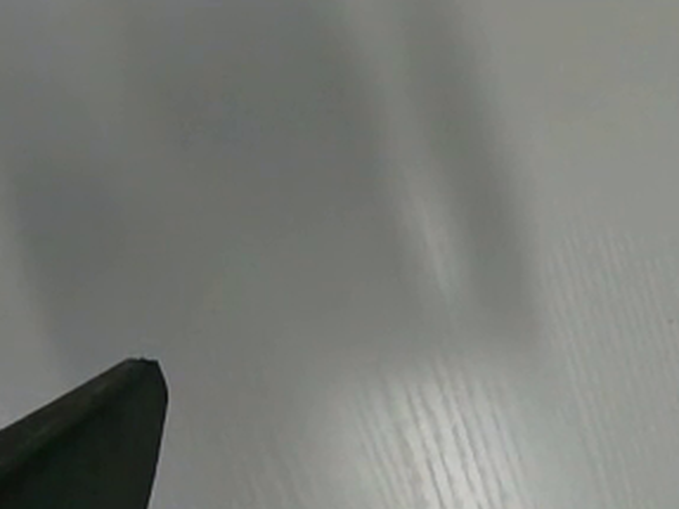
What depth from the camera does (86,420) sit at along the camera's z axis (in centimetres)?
12.1

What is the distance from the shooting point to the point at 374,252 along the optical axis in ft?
0.94

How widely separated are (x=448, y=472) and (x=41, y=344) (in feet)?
0.42

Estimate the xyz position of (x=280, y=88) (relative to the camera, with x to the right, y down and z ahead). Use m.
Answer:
(-0.017, -0.050, 0.284)

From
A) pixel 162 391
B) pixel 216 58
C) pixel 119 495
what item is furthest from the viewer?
pixel 216 58

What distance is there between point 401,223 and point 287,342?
0.164ft

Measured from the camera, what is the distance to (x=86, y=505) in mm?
119

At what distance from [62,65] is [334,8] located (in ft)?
0.27

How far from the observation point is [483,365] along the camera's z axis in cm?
29.0

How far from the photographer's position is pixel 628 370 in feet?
0.95

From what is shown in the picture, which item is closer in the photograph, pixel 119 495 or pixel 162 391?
pixel 119 495

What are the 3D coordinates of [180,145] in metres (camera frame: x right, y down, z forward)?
(-0.047, -0.033, 0.285)

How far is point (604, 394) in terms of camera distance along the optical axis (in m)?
0.29

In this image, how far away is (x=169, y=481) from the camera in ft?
0.95

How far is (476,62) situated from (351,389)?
0.11 metres

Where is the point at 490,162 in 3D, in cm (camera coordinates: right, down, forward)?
(4.7, -2.9, 28.6)

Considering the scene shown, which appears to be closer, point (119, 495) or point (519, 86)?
point (119, 495)

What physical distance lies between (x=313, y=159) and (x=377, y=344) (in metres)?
0.06

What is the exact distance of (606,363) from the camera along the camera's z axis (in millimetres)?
290

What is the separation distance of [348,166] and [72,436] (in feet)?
0.59

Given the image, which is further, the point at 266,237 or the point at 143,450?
the point at 266,237

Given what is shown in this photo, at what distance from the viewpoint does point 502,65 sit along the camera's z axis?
0.933 ft

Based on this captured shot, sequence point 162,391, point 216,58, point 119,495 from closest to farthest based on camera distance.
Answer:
point 119,495, point 162,391, point 216,58
